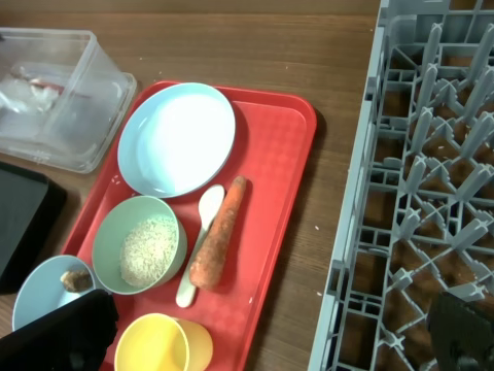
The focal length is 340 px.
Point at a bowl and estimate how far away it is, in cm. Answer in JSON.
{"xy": [43, 295], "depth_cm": 42.8}
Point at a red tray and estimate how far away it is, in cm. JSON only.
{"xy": [275, 116], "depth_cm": 46.7}
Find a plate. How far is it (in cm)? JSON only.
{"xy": [178, 133], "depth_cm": 49.8}
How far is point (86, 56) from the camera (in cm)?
46.4
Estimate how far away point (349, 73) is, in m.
0.465
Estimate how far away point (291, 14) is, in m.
0.532
